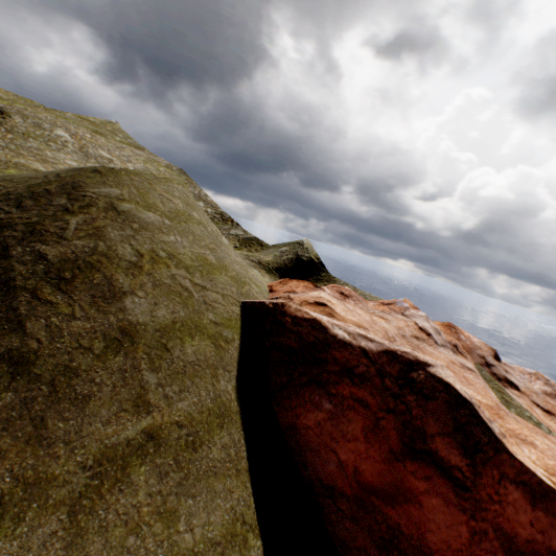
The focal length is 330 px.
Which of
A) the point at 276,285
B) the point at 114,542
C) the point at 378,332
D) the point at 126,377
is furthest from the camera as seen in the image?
the point at 276,285

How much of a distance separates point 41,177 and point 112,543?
1684 cm

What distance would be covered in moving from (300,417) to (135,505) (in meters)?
6.88

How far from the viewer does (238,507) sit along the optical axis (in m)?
11.3

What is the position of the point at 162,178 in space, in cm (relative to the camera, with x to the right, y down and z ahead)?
(-683, -591, 2041)

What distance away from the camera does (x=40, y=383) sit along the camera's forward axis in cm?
1030

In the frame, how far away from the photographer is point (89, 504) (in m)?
9.17

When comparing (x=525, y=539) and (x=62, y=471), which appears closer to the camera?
(x=62, y=471)

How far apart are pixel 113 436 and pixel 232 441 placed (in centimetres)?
422

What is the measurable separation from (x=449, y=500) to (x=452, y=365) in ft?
37.5

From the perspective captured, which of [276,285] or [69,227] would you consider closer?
[69,227]

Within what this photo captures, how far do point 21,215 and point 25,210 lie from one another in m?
0.47

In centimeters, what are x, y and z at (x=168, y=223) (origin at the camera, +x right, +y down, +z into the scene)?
(-557, -279, 1752)

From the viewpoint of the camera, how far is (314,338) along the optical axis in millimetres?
15381

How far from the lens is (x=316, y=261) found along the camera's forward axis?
1487 inches

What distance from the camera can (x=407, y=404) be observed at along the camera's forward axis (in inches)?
529

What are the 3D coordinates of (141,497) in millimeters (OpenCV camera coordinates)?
(-4013, 6535, 9904)

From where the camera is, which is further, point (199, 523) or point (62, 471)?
point (199, 523)

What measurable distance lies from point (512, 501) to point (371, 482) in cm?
481

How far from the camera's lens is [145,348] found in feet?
41.2

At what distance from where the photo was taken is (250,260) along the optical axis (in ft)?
112

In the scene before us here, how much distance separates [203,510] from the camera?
1063 centimetres

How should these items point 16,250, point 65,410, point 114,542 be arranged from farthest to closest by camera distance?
point 16,250 → point 65,410 → point 114,542
